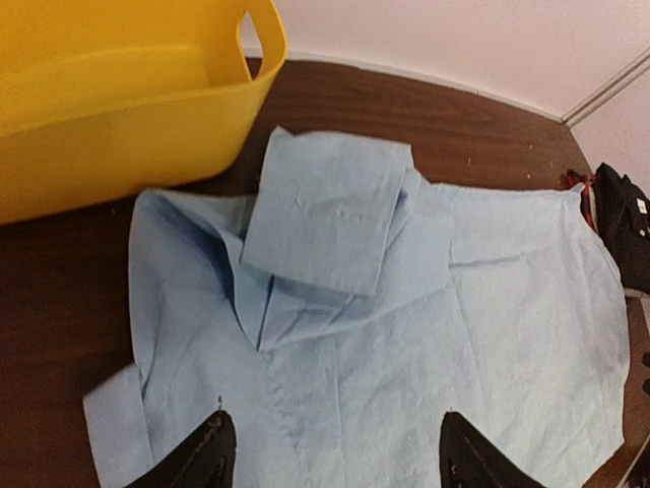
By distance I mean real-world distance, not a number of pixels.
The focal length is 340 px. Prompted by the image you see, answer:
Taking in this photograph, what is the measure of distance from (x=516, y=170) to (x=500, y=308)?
0.241 metres

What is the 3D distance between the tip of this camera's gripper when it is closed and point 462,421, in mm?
37

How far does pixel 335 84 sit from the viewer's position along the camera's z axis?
0.369m

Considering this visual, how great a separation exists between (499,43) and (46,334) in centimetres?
65.4

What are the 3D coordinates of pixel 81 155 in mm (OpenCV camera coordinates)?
(-145, -57, 155)

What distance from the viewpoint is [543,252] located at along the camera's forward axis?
0.401m

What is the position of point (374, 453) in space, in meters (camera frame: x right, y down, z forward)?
(0.031, 0.153, 0.231)

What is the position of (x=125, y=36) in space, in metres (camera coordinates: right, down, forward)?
(-0.210, -0.220, 0.253)

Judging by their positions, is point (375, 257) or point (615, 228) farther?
point (615, 228)

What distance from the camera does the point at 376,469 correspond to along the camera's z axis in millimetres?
227

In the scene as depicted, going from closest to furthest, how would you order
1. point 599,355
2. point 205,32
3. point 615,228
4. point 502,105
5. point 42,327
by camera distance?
1. point 42,327
2. point 205,32
3. point 599,355
4. point 615,228
5. point 502,105

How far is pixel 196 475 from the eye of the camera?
65 millimetres

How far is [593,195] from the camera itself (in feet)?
1.563

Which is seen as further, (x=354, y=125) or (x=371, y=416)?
(x=354, y=125)

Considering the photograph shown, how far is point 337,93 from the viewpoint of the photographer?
1.197ft

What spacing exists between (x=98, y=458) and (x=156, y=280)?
127mm

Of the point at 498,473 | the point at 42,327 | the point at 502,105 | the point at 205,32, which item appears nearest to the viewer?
the point at 498,473

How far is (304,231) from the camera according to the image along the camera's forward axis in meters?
0.238

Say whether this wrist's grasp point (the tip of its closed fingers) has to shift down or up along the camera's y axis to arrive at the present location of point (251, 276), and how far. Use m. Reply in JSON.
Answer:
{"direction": "up", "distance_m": 0.038}

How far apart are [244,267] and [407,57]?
40.2 centimetres

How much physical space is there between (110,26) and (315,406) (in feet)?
1.286

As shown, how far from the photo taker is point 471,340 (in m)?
0.304

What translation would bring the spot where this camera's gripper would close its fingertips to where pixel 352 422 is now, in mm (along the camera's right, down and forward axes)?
(14, 73, 142)

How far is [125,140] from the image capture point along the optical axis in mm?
164

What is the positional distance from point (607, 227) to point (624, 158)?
311mm

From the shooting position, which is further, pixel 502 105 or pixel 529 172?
pixel 502 105

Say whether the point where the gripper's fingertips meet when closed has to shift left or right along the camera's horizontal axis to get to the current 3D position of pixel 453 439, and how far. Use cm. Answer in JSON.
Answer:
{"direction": "right", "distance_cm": 3.1}
